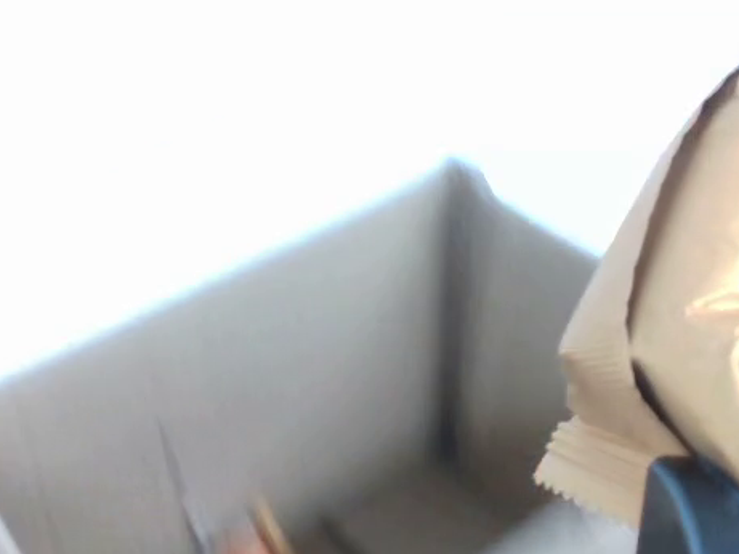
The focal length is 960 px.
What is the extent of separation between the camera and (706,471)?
105 mm

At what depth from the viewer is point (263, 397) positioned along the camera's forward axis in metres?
0.456

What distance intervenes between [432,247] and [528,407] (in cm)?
9.9

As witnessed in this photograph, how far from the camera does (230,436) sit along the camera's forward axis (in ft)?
1.494

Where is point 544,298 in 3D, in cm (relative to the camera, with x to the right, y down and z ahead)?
(8.4, 1.0, 47.0)

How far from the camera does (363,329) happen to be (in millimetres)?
477

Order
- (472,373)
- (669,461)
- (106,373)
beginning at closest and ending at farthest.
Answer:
(669,461) < (106,373) < (472,373)

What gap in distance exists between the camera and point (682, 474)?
0.105m

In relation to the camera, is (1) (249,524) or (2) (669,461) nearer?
(2) (669,461)

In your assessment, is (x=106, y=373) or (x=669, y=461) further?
(x=106, y=373)

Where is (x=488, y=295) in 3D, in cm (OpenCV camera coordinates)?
(6.1, 0.9, 49.7)

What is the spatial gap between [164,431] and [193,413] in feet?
0.049

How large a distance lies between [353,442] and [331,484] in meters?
0.027

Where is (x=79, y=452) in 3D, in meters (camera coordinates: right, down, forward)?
(-0.121, 0.074, 0.403)

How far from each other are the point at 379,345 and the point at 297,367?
0.167 feet

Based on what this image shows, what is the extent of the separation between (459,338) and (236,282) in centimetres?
16.0

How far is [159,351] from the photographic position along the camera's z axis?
0.401 meters

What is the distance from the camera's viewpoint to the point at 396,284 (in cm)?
47.9

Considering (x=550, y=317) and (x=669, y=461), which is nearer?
(x=669, y=461)

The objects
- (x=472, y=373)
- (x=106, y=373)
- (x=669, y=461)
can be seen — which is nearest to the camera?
(x=669, y=461)

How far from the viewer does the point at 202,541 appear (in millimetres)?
480

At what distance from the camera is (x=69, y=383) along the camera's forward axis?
0.379m
